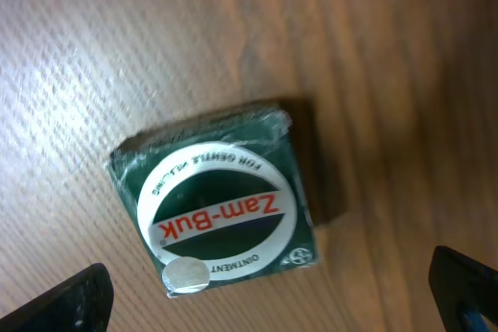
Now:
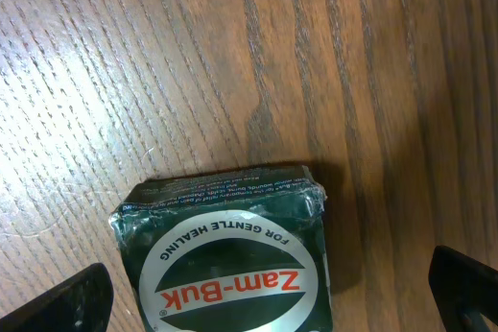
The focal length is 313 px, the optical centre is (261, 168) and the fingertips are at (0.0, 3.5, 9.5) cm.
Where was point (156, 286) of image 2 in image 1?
[153, 219]
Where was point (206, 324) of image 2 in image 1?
[203, 250]
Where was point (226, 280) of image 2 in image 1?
[213, 209]
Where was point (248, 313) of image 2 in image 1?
[237, 237]
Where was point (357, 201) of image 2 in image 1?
[348, 130]
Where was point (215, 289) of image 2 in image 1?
[205, 218]
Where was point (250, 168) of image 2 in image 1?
[243, 105]
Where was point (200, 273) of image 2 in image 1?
[189, 205]
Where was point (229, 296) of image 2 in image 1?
[218, 223]
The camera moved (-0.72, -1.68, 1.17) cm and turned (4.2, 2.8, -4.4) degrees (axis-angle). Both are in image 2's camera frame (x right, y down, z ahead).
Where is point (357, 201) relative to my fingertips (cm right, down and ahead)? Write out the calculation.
In image 1: (348, 130)
Lens distortion: small
With the camera's turn undone = (348, 130) rotated by (-4.2, -2.8, 4.4) degrees = (333, 159)
Disparity in y = 159 - 201 = -42 px
Pixels from centre = 159 - 168 = -9 px
Depth = (focal length * move down - pixels from centre * move ahead) / disparity = (313 * (-1.68) - (-9) * 1.17) / (-42) = (-525.84 - (-10.53)) / (-42) = -515.31 / (-42) = 12.3 cm
Right of the camera = (x - centre x) * depth / focal length = (357 - 261) * 12.3 / 313 = 3.8 cm
Down from the camera = (y - centre y) * depth / focal length = (201 - 168) * 12.3 / 313 = 1.3 cm
Offset = (right, down, depth) - fingertips = (3.8, 1.3, 12.3) - (0.0, 3.5, 9.5) = (3.8, -2.2, 2.8) cm
Would the fingertips close on that exact spot? no
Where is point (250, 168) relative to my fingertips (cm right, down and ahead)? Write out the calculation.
In image 1: (243, 105)
Lens distortion: small
With the camera's turn undone = (243, 105) rotated by (-4.2, -2.8, 4.4) degrees = (232, 127)
Disparity in y = 127 - 168 = -41 px
Pixels from centre = 127 - 168 = -41 px
Depth = (focal length * move down - pixels from centre * move ahead) / disparity = (313 * (-1.68) - (-41) * 1.17) / (-41) = (-525.84 - (-47.97)) / (-41) = -477.87 / (-41) = 11.7 cm
Right of the camera = (x - centre x) * depth / focal length = (250 - 261) * 11.7 / 313 = -0.4 cm
Down from the camera = (y - centre y) * depth / focal length = (168 - 168) * 11.7 / 313 = 0.0 cm
Offset = (right, down, depth) - fingertips = (-0.4, 0.0, 11.7) - (0.0, 3.5, 9.5) = (-0.4, -3.5, 2.2) cm
Would the fingertips close on that exact spot? no
